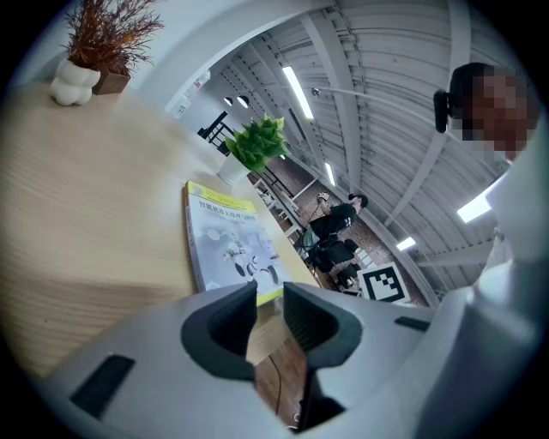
Between the point at (177, 249) and the book at (229, 243), which is nearer the lens? Answer in JSON. -> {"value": "point at (177, 249)"}
the depth at the point at (289, 211)? Measure in meters. Answer in JSON. -> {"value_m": 1.68}
For this image, determine the depth of the point at (302, 115). Measure in meters. Answer in JSON. -> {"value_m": 3.11}
